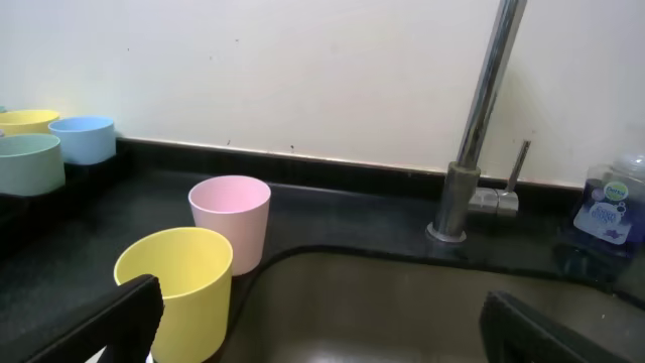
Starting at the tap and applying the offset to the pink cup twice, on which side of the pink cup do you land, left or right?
Left.
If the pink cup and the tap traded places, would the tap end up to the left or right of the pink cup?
Left.
